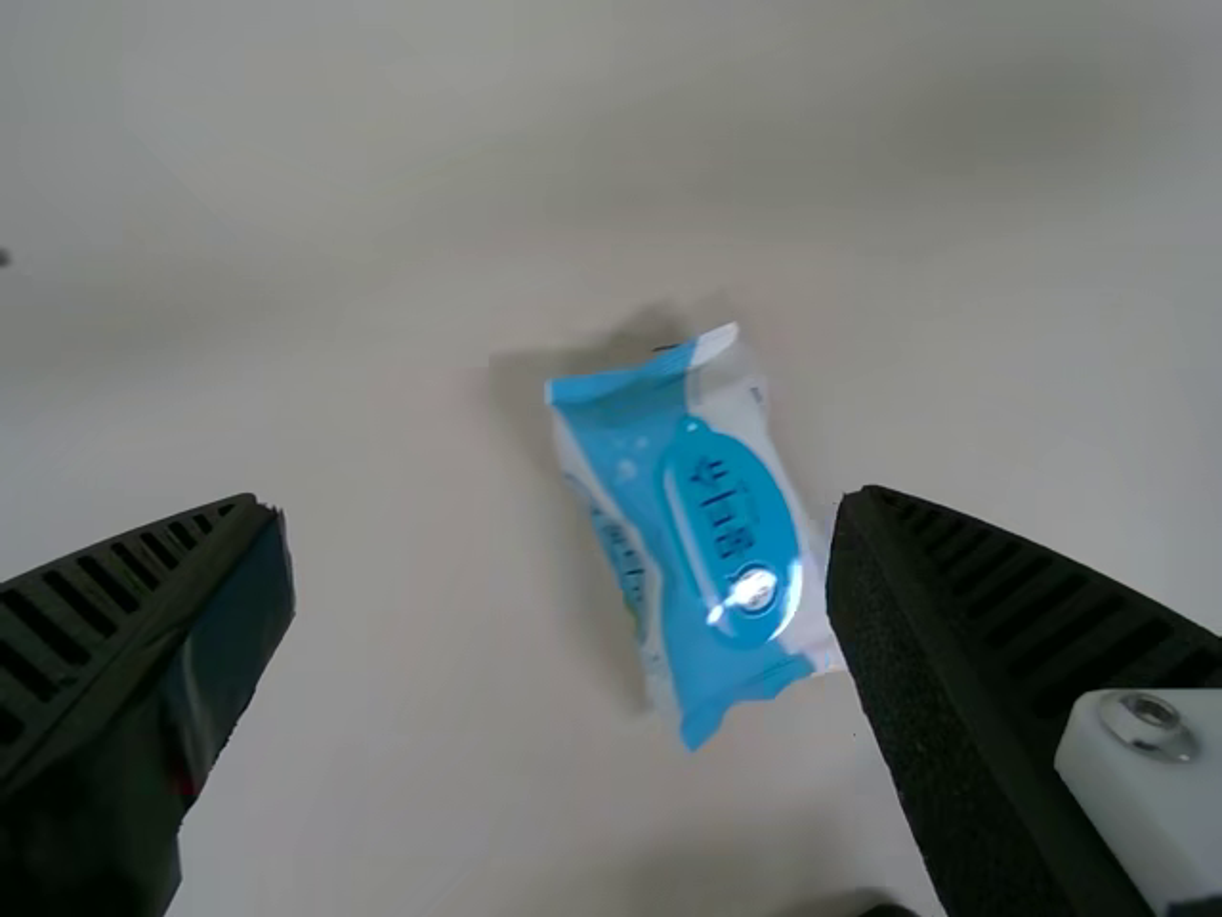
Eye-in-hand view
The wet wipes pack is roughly 0.08 m across.
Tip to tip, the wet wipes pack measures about 0.14 m.
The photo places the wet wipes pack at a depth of 0.26 m.
